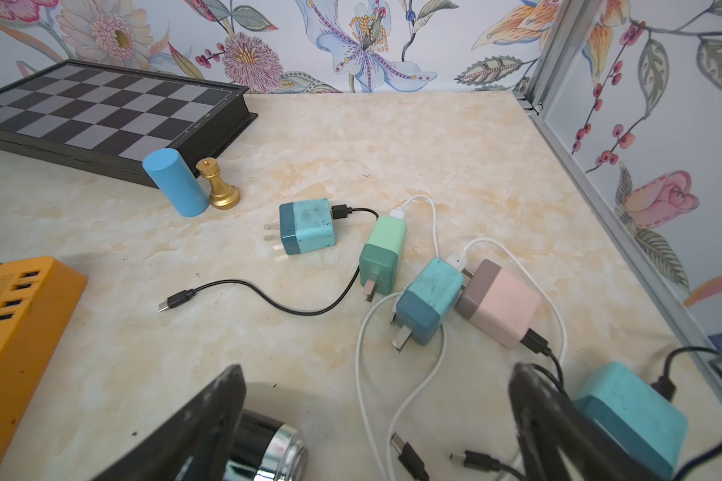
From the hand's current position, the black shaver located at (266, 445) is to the left.
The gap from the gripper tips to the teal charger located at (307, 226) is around 15.9 centimeters.
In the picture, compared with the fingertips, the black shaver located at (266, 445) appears lower.
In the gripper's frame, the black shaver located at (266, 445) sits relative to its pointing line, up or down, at 6.5 centimeters down.
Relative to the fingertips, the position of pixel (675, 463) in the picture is lower.
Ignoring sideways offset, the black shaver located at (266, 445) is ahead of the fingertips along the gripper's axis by 1.4 centimeters.
